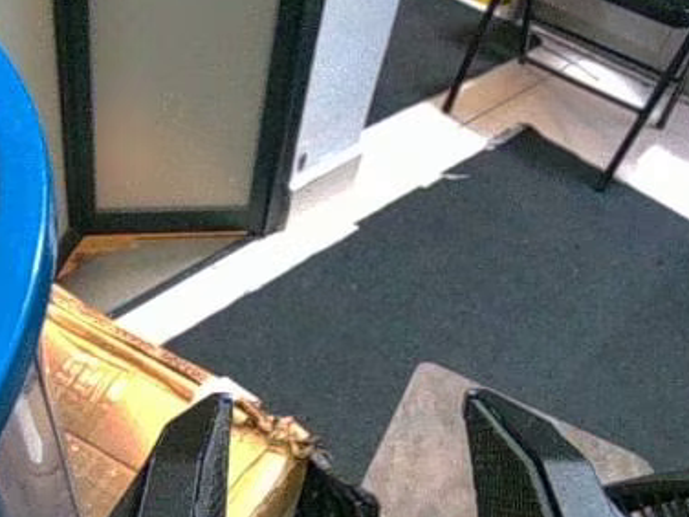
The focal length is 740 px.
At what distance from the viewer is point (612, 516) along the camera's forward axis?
0.080 m

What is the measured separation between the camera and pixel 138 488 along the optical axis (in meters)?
0.081

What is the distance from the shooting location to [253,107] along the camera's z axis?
1066 mm

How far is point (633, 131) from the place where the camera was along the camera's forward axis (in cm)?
140.3

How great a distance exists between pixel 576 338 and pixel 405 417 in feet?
1.064

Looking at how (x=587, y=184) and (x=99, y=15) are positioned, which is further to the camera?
(x=587, y=184)

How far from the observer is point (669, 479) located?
365 millimetres

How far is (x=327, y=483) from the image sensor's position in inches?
17.15

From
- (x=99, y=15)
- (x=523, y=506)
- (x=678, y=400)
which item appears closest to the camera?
(x=523, y=506)

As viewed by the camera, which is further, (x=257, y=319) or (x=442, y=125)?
(x=442, y=125)

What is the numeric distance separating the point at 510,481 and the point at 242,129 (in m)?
1.024

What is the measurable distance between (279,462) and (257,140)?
753 millimetres

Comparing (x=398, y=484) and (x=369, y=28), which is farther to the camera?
(x=369, y=28)

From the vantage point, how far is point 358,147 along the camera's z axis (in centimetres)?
126.0

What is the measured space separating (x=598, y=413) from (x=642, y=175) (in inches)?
25.08

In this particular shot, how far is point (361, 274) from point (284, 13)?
39.8 centimetres

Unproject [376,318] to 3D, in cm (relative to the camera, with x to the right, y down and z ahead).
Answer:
(4.6, 8.9, 110.5)

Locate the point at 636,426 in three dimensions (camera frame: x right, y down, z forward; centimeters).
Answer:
(40.0, 23.2, 104.8)

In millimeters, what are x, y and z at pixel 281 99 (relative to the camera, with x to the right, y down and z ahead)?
(-91, -222, 1065)

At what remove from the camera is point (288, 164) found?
3.709 ft

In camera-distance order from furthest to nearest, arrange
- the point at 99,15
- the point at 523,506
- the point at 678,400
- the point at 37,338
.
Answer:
1. the point at 678,400
2. the point at 99,15
3. the point at 37,338
4. the point at 523,506

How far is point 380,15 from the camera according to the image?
112.0 centimetres

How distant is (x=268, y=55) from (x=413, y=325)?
43.4cm
